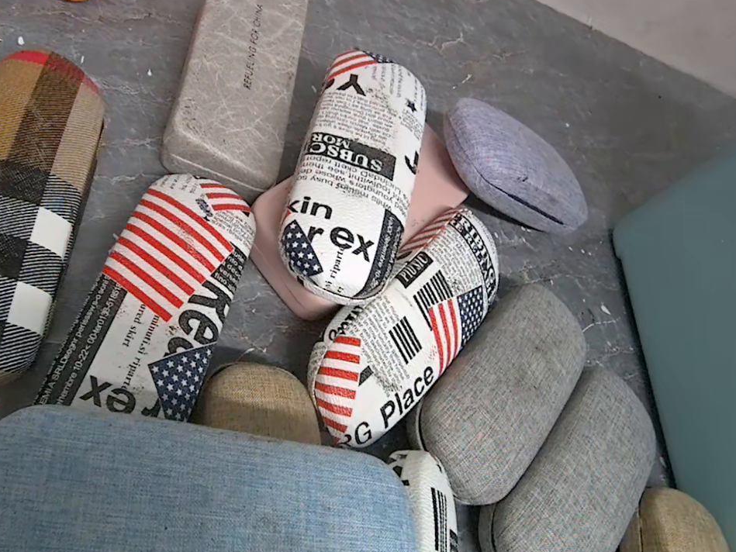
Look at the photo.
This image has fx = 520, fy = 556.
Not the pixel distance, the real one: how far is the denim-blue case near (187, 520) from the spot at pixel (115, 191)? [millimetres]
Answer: They're about 179 mm apart.
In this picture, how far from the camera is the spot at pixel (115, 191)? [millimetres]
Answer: The depth is 260 mm.
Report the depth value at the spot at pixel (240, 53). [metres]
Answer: Approximately 0.307 m.
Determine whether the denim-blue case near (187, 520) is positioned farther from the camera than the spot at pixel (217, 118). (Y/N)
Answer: N
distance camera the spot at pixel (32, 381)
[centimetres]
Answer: The spot at pixel (32, 381) sits about 19.9 cm away.
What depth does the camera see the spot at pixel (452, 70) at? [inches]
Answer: I'd say 19.2 in.
